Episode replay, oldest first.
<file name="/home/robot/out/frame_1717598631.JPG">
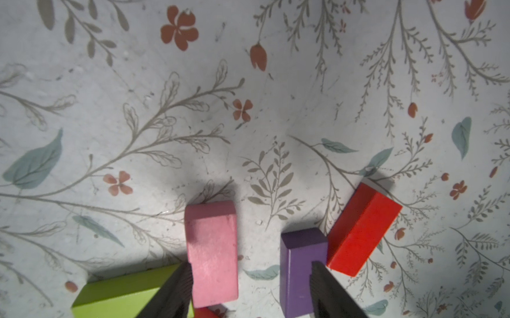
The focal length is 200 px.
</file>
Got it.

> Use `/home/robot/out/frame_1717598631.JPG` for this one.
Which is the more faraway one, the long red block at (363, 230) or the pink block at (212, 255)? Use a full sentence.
Between the long red block at (363, 230) and the pink block at (212, 255), the more distant from the lens is the long red block.
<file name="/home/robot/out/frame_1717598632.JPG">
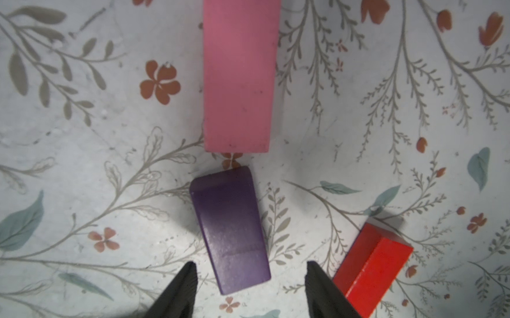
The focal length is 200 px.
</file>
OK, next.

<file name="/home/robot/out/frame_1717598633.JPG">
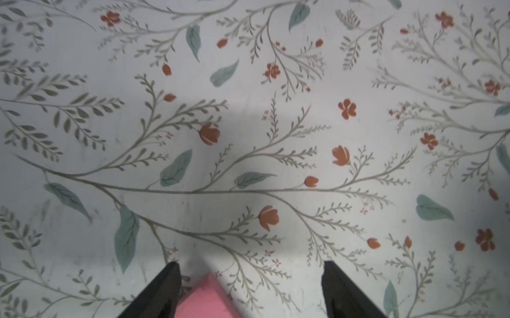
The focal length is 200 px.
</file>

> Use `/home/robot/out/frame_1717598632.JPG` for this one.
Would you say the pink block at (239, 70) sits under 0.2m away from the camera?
Yes
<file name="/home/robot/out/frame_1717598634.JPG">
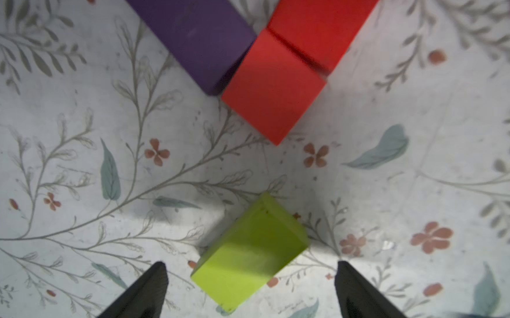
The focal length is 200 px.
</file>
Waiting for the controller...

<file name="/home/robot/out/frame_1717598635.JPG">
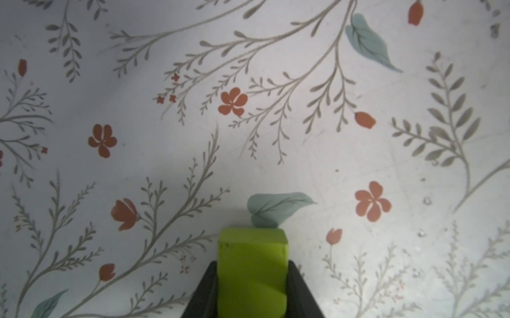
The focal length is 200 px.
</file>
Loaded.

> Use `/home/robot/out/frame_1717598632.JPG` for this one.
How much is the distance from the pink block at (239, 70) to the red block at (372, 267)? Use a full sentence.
The vector from the pink block at (239, 70) to the red block at (372, 267) has a length of 0.131m.
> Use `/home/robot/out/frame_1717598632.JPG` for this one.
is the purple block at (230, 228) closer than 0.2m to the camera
Yes
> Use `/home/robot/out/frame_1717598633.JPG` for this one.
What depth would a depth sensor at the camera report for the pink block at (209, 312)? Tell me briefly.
The depth of the pink block at (209, 312) is 0.112m.
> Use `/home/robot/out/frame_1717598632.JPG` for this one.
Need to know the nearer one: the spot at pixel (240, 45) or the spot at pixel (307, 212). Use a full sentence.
Weighing the spot at pixel (240, 45) against the spot at pixel (307, 212) for camera distance, the nearer is the spot at pixel (240, 45).
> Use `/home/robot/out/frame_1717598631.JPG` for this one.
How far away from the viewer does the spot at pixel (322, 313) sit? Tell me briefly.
The spot at pixel (322, 313) sits 0.083m from the camera.
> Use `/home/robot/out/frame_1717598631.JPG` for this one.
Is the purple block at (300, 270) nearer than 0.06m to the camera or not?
No
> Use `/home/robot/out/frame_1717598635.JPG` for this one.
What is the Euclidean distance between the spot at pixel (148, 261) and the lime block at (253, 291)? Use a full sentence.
The distance separating the spot at pixel (148, 261) and the lime block at (253, 291) is roughly 0.061m.
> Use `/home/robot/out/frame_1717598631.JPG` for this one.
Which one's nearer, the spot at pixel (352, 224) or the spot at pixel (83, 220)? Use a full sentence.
Between the spot at pixel (352, 224) and the spot at pixel (83, 220), the one more in the foreground is the spot at pixel (83, 220).
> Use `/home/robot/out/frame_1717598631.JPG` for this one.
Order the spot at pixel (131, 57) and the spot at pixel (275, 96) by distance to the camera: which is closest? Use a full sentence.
The nearer to the camera, of the spot at pixel (131, 57) and the spot at pixel (275, 96), is the spot at pixel (131, 57).
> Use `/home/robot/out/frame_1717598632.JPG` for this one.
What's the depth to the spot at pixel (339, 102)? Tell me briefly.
The spot at pixel (339, 102) sits 0.103m from the camera.
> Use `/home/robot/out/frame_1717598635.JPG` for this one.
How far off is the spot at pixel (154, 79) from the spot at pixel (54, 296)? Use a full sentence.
The direct distance between the spot at pixel (54, 296) and the spot at pixel (154, 79) works out to 0.128m.
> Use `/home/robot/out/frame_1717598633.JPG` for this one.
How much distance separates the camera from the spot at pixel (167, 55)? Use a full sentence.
The distance between the lens and the spot at pixel (167, 55) is 0.161m.
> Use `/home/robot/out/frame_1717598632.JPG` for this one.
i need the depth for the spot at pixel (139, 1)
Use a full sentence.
The estimated depth of the spot at pixel (139, 1) from the camera is 0.074m.
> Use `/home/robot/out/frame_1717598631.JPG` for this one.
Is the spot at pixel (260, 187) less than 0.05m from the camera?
No
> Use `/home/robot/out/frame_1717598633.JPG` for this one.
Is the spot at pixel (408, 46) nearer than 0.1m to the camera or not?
No
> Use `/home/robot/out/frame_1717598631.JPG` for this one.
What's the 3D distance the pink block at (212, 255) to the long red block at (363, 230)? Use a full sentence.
The direct distance between the pink block at (212, 255) and the long red block at (363, 230) works out to 0.101m.
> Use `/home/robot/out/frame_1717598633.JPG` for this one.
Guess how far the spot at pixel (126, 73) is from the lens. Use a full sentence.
Looking through the camera, the spot at pixel (126, 73) is about 0.153m away.
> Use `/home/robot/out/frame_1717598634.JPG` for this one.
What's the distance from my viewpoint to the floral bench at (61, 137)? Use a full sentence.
The floral bench at (61, 137) lies at roughly 0.109m from the camera.
